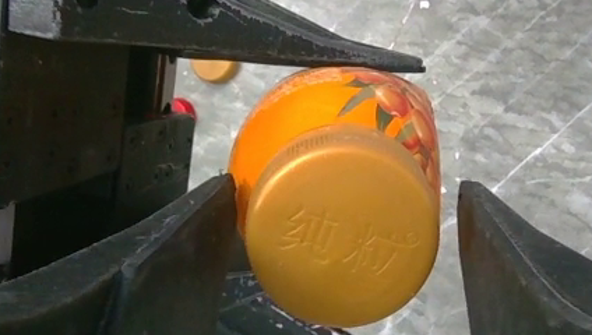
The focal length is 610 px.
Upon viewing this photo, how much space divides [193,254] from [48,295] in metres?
0.038

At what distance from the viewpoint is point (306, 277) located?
12.4cm

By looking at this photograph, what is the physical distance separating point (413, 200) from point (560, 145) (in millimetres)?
352

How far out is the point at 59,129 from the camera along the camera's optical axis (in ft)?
0.518

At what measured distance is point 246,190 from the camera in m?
0.154

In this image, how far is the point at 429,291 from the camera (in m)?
0.463

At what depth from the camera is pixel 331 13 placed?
1.567 ft

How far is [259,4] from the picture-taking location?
0.215 metres

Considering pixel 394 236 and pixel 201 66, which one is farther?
pixel 201 66

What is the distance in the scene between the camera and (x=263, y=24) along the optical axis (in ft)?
0.559

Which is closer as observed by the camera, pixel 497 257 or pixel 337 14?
pixel 497 257

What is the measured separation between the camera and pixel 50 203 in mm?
175

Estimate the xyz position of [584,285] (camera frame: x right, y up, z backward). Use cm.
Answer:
(3.9, -1.6, -8.0)

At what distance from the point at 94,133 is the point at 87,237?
0.114ft

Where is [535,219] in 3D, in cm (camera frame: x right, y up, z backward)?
(17.7, -3.9, -43.4)

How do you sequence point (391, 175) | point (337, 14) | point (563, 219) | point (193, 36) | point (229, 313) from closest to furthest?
point (391, 175) < point (193, 36) < point (563, 219) < point (337, 14) < point (229, 313)

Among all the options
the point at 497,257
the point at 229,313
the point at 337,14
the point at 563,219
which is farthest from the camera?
the point at 229,313

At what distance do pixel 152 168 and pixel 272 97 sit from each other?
0.204 feet

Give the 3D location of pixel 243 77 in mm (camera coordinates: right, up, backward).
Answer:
(-42, 75, -505)

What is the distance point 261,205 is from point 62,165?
0.218ft

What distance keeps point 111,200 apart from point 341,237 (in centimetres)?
9.5

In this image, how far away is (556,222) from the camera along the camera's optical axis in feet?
1.408

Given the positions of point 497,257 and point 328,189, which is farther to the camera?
point 328,189
